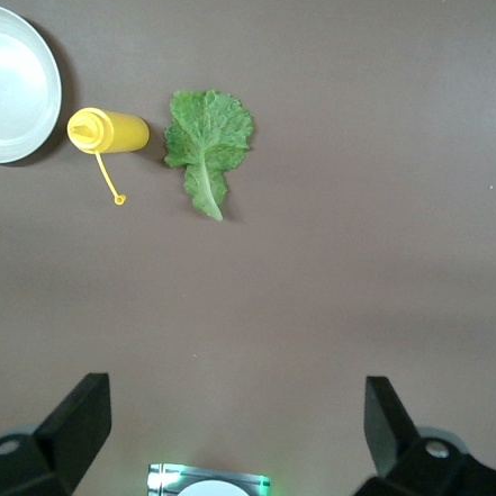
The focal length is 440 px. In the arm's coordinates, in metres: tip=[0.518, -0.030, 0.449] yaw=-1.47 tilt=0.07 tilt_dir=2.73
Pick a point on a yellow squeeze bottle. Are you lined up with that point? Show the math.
Yellow squeeze bottle: at (109, 132)
Going straight down, the gripper lands at: (270, 213)
Gap right in the picture ~ -0.166 m
Gap up in the picture ~ 0.109 m
Picture right, in the arm's axes = (cos(yaw), sin(yaw)) = (cos(-1.47), sin(-1.47)) = (0.101, -0.995)
Picture up, in the arm's axes = (-sin(yaw), cos(yaw)) = (0.995, 0.101)
Move = gap right * picture right + gap up * picture up = -0.166 * (0.101, -0.995) + 0.109 * (0.995, 0.101) = (0.092, 0.176) m
Goal = tip + move = (0.518, -0.030) + (0.092, 0.176) = (0.610, 0.146) m
Distance to move = sqrt(0.092**2 + 0.176**2) = 0.199 m
Lined up (within 0.02 m)? 0.199 >= 0.02, so no
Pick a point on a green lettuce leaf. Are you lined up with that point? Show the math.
Green lettuce leaf: at (207, 142)
Going straight down, the gripper lands at: (270, 213)
Gap right in the picture ~ -0.081 m
Gap up in the picture ~ 0.099 m
Picture right, in the arm's axes = (cos(yaw), sin(yaw)) = (cos(-1.47), sin(-1.47)) = (0.101, -0.995)
Picture up, in the arm's axes = (-sin(yaw), cos(yaw)) = (0.995, 0.101)
Move = gap right * picture right + gap up * picture up = -0.081 * (0.101, -0.995) + 0.099 * (0.995, 0.101) = (0.090, 0.091) m
Goal = tip + move = (0.518, -0.030) + (0.090, 0.091) = (0.608, 0.061) m
Distance to move = sqrt(0.090**2 + 0.091**2) = 0.128 m
Lined up (within 0.02 m)? 0.128 >= 0.02, so no
